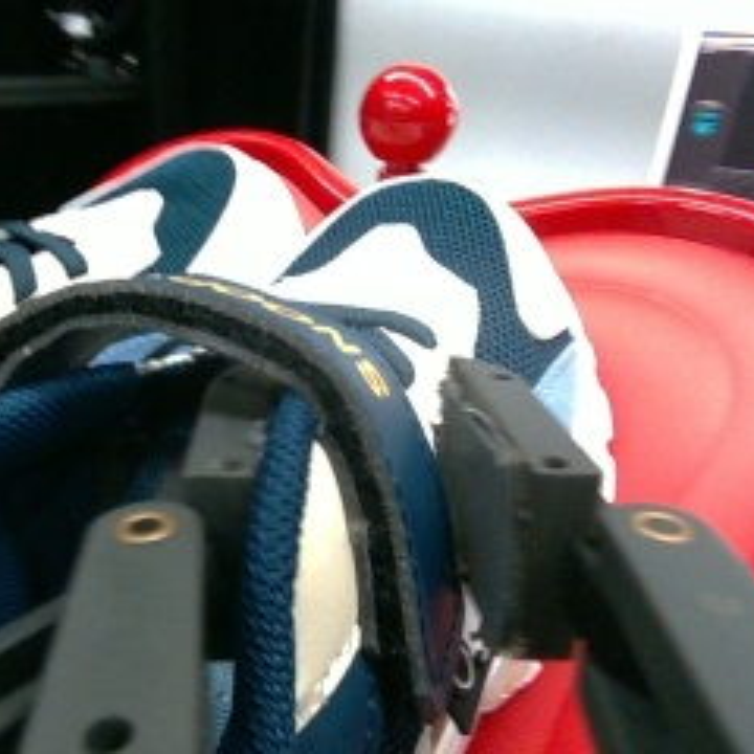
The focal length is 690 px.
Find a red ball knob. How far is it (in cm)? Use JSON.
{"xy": [406, 108], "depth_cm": 21.1}
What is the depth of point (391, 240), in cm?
17.1
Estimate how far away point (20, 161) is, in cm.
118.6
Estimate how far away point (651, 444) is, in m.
0.16
